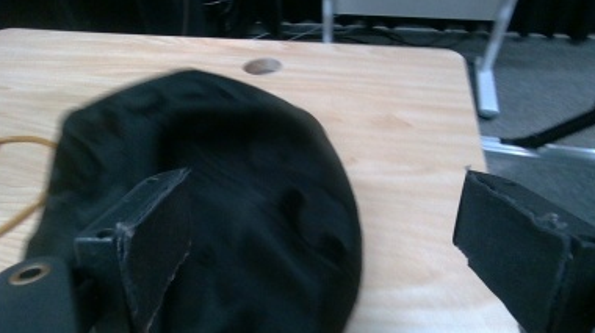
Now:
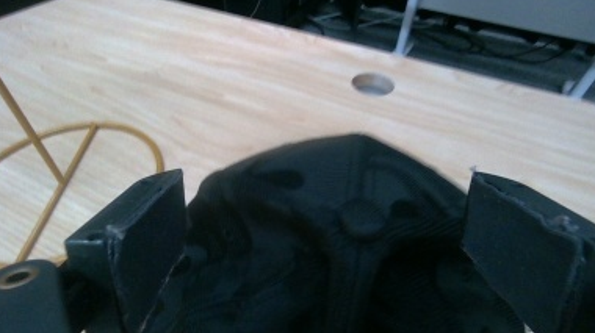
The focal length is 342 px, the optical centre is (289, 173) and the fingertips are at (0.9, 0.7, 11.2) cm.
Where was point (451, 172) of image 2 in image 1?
[325, 119]
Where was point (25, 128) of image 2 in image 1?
out of view
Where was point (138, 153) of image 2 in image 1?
[40, 156]
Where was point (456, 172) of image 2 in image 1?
[329, 118]
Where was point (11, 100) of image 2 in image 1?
out of view
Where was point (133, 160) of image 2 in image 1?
[36, 162]
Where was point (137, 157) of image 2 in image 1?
[39, 159]
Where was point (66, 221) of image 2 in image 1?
out of view
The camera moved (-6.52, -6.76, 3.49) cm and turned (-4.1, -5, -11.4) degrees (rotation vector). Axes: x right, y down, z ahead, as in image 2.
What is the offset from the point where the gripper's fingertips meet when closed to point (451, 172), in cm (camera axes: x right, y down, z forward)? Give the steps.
Same point in image 1: (325, 119)
Lens distortion: small
Without the rotation = (325, 119) rotated by (4.1, 5, 11.4) degrees = (369, 104)
Parallax in x = 369 - 451 = -82 px
Pixels from centre = 369 - 289 = 80 px
Depth = (focal length * move right - pixels from centre * move ahead) / parallax = (342 * (-6.52) - 80 * 3.49) / (-82) = (-2229.84 - 279.2) / (-82) = -2509.04 / (-82) = 30.6 cm
Right of the camera ~ 14.7 cm
Down from the camera ~ 0.0 cm
Offset = (right, down, depth) - fingertips = (14.7, 0.0, 30.6) - (0.9, 0.7, 11.2) = (13.8, -0.7, 19.4) cm
Between the fingers? no
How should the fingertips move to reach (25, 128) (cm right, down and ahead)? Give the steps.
Same point in image 1: out of view, so can't triangulate
Estimated depth ~ 25.2 cm
Right of the camera = (x - centre x) * depth / focal length = (25 - 289) * 25.2 / 342 = -19.5 cm
Down from the camera = (y - centre y) * depth / focal length = (128 - 173) * 25.2 / 342 = -3.3 cm
Offset = (right, down, depth) - fingertips = (-19.5, -3.3, 25.2) - (0.9, 0.7, 11.2) = (-20.4, -4.0, 14.0) cm
Between the fingers? no
